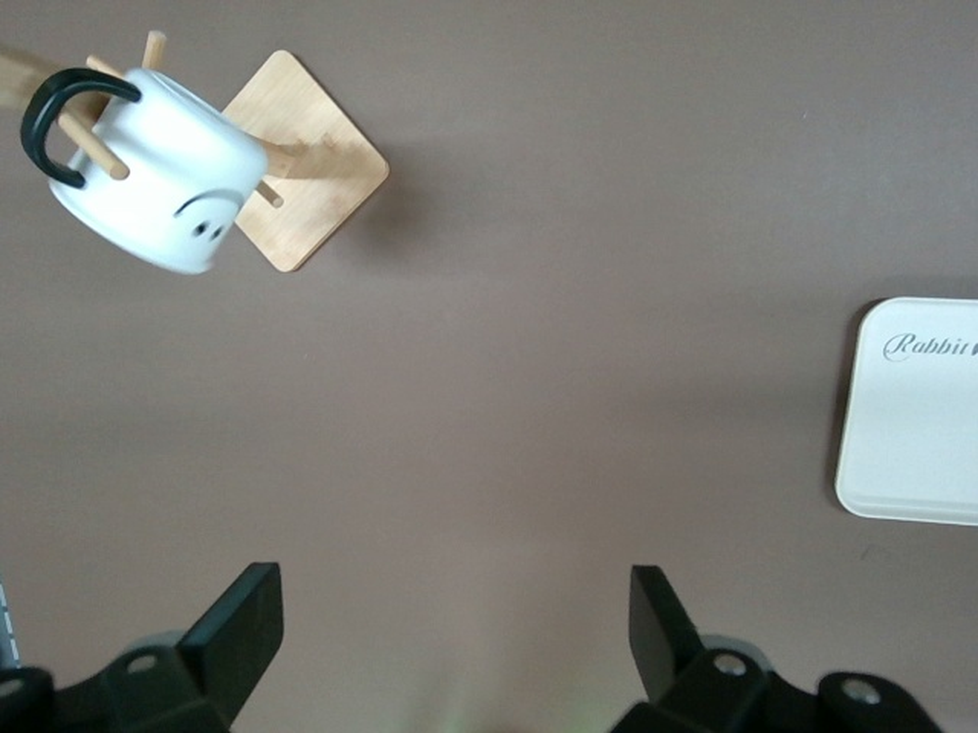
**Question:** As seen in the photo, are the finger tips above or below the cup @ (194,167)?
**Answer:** The finger tips appear below the cup @ (194,167) in the photo.

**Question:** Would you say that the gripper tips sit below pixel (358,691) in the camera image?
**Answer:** No.

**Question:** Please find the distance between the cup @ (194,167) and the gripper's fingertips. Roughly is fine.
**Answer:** 28 centimeters, roughly.

